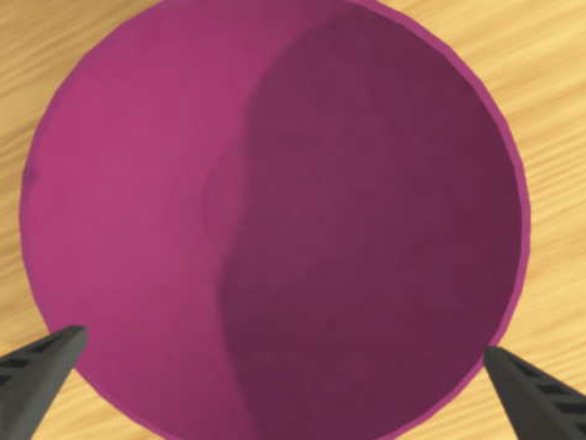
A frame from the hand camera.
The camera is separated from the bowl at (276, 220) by 9.4 inches.
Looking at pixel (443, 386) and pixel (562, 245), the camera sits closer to pixel (443, 386).
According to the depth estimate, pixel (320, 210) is 9.3 inches from the camera.
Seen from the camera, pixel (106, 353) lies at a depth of 8.3 inches.
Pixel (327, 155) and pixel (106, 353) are 4.7 inches apart.
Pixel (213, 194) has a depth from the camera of 9.3 inches.
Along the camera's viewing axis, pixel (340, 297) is 9.6 inches out.
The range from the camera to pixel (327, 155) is 9.0 inches.
